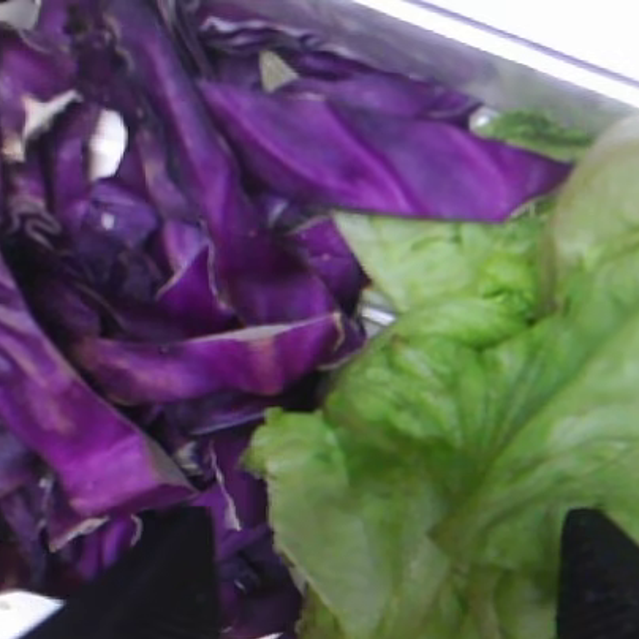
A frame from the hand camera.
on the wrist cam picture how far up or down is the cabbage at pixel (87,302) from where the fingers aim
Measure in centimetres. No need to be exact. Answer in JSON. Count up as positive.
Answer: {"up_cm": 3}
Please give the horizontal and the vertical move that line up the jaws with the lettuce at pixel (576,429). Measure in centimetres. No need to be exact. Answer in JSON. Positive means right and up.
Answer: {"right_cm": 3, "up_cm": 2}
How deep is the cabbage at pixel (87,302) relative to the fingertips, in the gripper's pointing direction? Measure in centimetres. No need to be exact. Answer in JSON.
Answer: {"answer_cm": 4}
In this picture, how far from the camera is the lettuce at pixel (576,429)? Measure in centimetres. No need to be exact. Answer in JSON.
Answer: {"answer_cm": 11}
Is the cabbage at pixel (87,302) on the left or right of the gripper as seen in the photo? Answer in JSON.
Answer: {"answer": "left"}
